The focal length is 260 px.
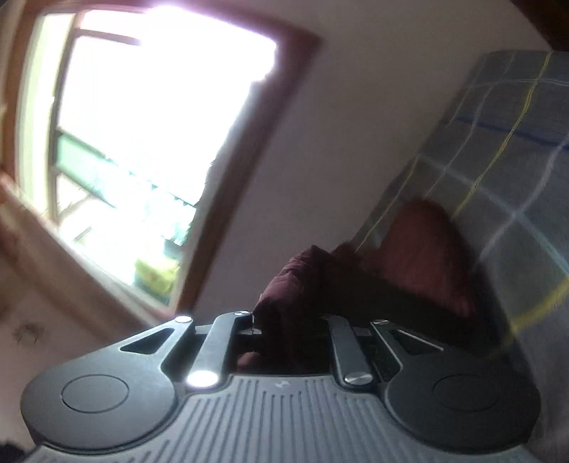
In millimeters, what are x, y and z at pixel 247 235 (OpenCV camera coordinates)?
(-69, -16, 784)

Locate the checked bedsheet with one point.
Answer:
[498, 171]

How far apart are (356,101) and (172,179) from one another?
2.093 feet

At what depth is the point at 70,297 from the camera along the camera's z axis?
0.969 m

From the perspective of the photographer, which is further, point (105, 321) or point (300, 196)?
point (105, 321)

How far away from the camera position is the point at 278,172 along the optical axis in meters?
0.663

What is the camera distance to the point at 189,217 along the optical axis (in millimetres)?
919

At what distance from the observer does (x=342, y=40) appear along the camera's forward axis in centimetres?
45.1

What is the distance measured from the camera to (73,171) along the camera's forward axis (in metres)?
1.015

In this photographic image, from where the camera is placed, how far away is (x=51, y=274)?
95.4 centimetres

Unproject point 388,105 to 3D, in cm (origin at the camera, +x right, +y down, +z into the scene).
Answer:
(28.1, -32.3, 51.5)

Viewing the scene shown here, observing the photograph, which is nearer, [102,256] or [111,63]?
[111,63]

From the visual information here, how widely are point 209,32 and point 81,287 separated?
3.658ft

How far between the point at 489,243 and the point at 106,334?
132.6cm

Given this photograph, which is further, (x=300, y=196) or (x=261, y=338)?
(x=300, y=196)

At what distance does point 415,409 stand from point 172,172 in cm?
91.0

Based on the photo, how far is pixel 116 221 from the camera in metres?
1.073

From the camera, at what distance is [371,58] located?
46.2 centimetres
